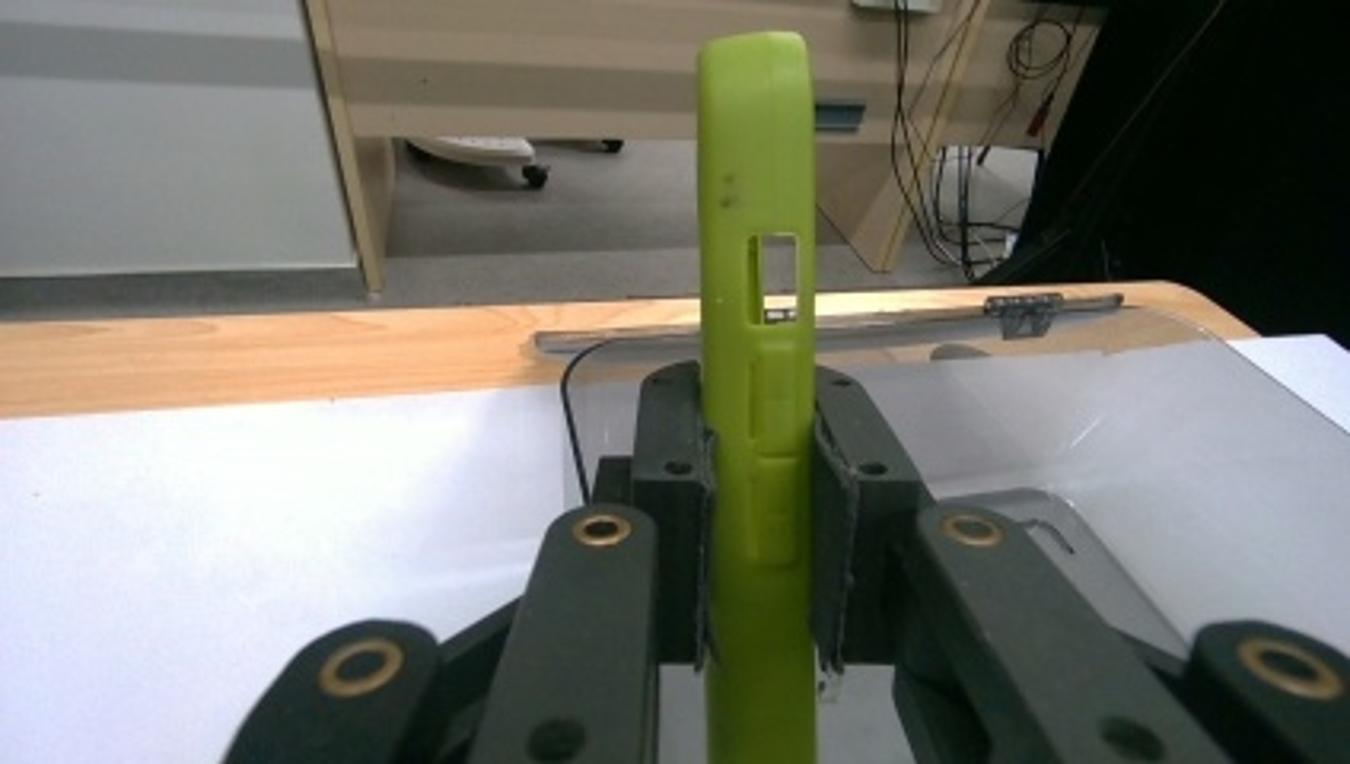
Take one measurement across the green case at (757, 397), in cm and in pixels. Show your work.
Real size ~ 1.5 cm
Endpoints: (702, 398), (814, 397)
Size in the image = sqrt((814 - 702)**2 + (398 - 397)**2) = 112 px
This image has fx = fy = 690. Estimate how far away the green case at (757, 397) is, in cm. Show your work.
Distance from the camera = focal length * real size / size in the image = 690 * 1.5 / 112 = 9.2 cm
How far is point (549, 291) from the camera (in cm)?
151.5
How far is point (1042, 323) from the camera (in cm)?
24.7
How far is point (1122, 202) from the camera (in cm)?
124.1
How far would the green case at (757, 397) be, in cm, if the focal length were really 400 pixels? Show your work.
Distance from the camera = focal length * real size / size in the image = 400 * 1.5 / 112 = 5.4 cm
